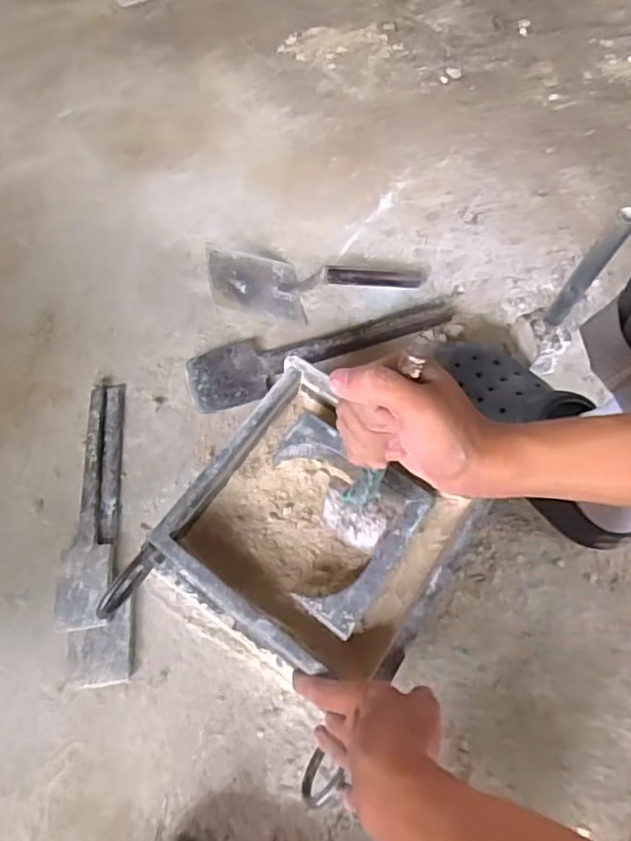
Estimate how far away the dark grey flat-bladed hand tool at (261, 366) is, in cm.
76.9
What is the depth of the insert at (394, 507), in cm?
55.9
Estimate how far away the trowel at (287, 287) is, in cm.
78.8
